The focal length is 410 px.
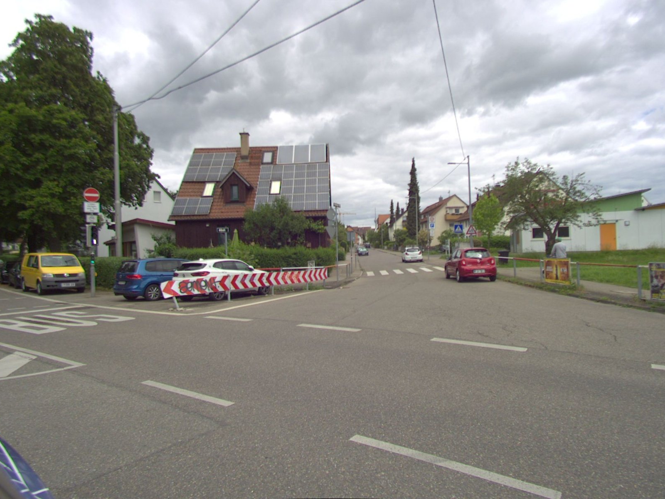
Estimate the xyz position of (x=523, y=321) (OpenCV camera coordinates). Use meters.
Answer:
(3.95, 1.44, 8.57)

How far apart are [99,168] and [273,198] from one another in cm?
1416

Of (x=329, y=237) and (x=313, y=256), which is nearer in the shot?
(x=329, y=237)

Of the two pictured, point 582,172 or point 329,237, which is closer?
point 329,237

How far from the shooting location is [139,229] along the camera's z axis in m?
31.3

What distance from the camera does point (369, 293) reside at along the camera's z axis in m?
15.4

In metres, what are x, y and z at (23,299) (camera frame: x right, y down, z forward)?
(-13.54, 2.14, 18.25)

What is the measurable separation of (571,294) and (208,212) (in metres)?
21.0

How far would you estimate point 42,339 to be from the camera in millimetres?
8427

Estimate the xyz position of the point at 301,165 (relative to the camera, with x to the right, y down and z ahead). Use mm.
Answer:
(-2201, -5821, 29590)

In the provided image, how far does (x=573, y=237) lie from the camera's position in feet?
112

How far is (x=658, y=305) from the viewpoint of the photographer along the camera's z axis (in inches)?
386

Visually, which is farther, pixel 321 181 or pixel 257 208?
pixel 321 181

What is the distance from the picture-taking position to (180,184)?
1120 inches

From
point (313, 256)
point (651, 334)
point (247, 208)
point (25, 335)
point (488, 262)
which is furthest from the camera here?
point (247, 208)

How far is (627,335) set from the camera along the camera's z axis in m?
6.96

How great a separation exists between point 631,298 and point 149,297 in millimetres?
15493

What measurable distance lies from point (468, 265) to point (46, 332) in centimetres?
1522

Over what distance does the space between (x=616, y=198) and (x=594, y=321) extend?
101ft

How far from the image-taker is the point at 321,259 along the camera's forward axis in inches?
991

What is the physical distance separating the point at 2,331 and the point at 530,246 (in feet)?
117

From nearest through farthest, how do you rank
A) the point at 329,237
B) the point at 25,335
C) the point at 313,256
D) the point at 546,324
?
the point at 546,324 < the point at 25,335 < the point at 329,237 < the point at 313,256

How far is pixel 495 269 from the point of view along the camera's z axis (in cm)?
1797
